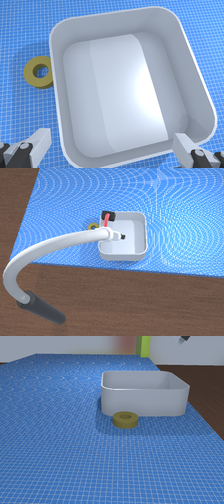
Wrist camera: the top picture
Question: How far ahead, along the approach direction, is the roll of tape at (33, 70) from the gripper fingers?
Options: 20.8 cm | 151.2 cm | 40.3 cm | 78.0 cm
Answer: 20.8 cm

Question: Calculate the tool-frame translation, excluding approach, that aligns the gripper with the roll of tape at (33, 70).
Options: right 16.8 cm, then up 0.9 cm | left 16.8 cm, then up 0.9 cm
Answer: left 16.8 cm, then up 0.9 cm

